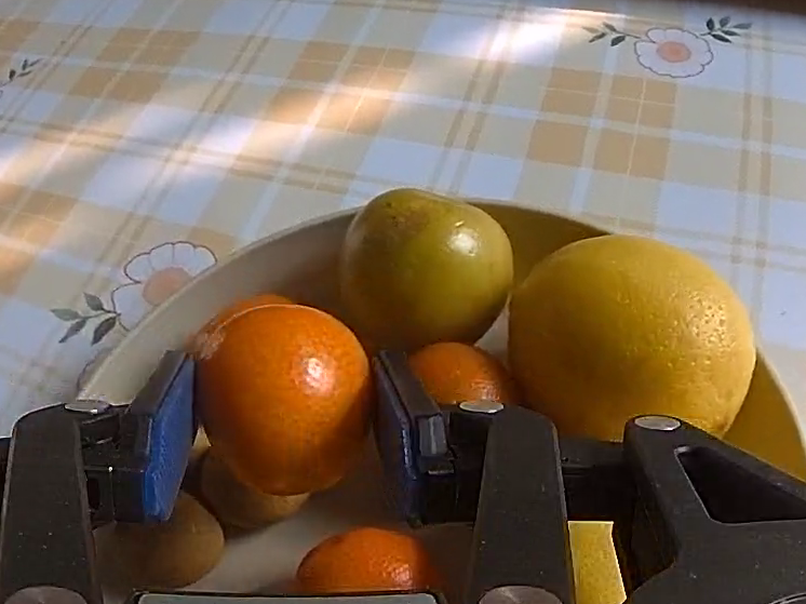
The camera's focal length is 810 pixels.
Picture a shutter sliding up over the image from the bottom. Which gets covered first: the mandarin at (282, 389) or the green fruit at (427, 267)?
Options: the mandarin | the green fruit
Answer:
the mandarin
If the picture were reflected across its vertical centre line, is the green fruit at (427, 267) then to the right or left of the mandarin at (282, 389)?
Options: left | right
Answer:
left
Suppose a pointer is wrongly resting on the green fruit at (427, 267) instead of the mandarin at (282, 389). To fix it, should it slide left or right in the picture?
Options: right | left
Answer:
left
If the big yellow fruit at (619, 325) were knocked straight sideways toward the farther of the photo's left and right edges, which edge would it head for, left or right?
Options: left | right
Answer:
left
